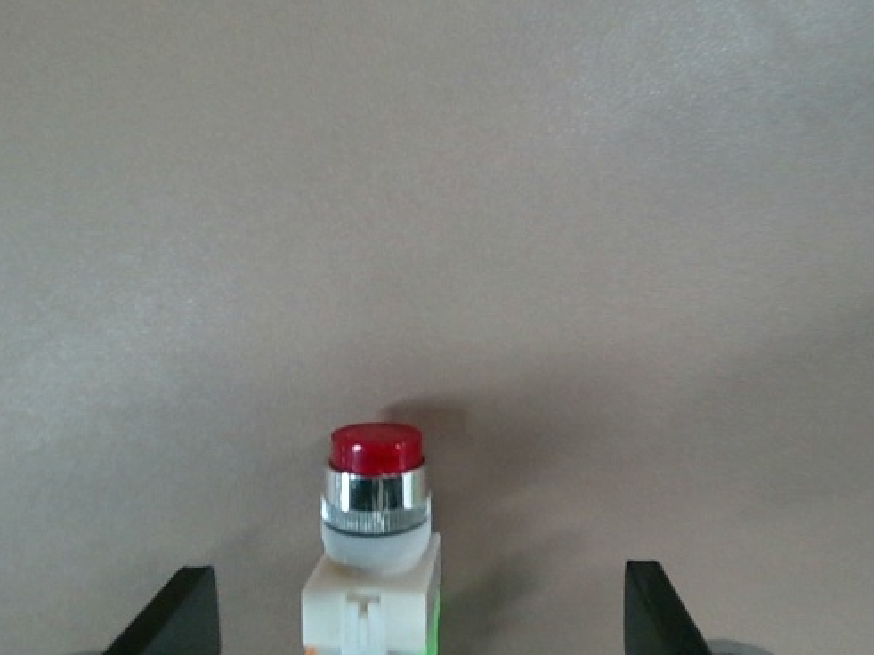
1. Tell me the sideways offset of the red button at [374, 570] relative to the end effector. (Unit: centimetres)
The horizontal offset in the image from the tool tip to the red button at [374, 570] is 1.3 cm left.
